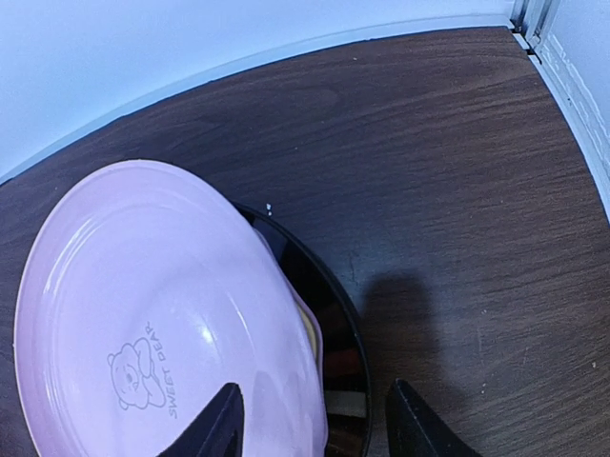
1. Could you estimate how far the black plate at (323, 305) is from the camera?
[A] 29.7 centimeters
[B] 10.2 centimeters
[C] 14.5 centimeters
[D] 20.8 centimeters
C
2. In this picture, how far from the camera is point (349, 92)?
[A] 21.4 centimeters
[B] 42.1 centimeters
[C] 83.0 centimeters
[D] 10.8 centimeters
A
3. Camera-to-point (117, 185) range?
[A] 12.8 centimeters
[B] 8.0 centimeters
A
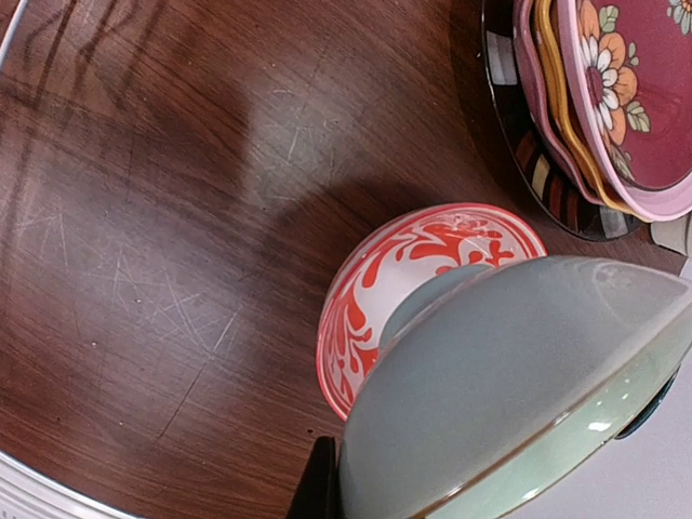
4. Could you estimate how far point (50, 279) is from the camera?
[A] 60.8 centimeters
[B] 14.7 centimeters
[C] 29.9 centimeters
B
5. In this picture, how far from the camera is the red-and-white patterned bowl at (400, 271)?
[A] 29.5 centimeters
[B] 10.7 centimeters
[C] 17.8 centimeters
C
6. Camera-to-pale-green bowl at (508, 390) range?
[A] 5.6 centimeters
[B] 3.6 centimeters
A
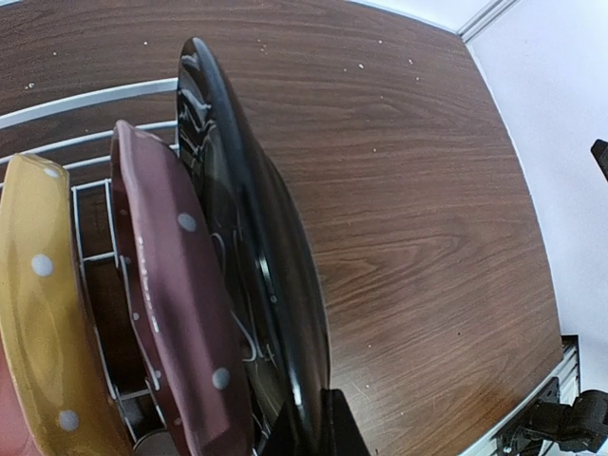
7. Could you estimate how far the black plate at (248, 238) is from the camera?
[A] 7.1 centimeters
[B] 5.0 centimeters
A
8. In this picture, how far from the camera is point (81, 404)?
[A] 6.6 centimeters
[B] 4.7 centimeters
A
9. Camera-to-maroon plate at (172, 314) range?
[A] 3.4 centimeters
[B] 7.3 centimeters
B
